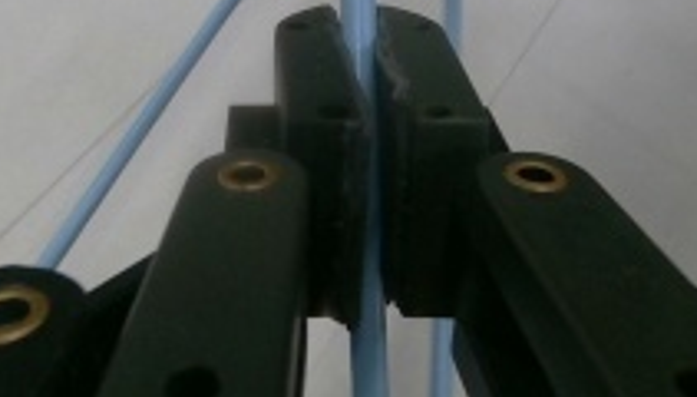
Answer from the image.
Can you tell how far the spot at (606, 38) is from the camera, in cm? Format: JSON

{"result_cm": 28.6}

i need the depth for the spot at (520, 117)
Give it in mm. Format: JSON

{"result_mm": 261}

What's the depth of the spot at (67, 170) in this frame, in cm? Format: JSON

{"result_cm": 20.9}

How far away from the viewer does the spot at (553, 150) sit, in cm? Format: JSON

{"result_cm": 25.9}

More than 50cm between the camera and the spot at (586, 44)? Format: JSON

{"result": false}

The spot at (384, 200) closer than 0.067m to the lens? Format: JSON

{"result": false}

